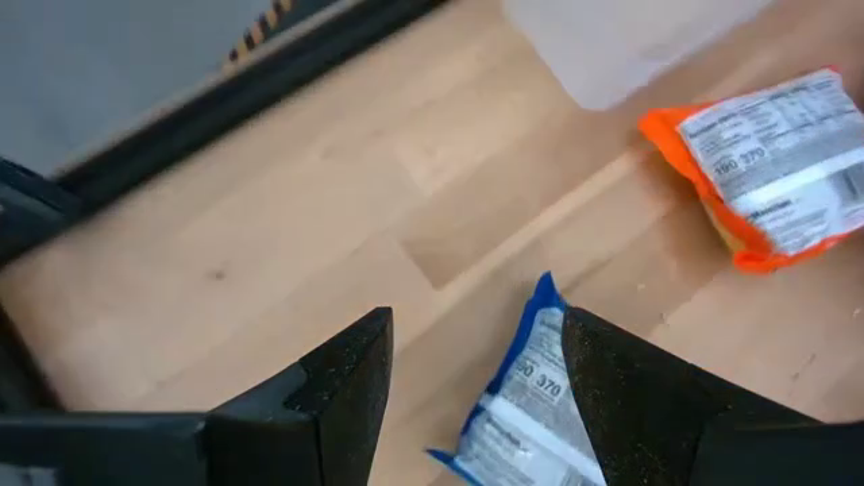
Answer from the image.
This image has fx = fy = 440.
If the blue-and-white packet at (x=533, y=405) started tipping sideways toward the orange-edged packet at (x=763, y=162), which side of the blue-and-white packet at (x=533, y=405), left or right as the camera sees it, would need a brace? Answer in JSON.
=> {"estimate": "right"}
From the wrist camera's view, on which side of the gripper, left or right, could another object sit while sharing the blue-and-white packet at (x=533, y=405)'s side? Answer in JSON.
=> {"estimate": "right"}
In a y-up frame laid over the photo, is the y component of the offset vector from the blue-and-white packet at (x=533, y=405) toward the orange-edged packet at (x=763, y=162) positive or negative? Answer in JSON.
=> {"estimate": "positive"}
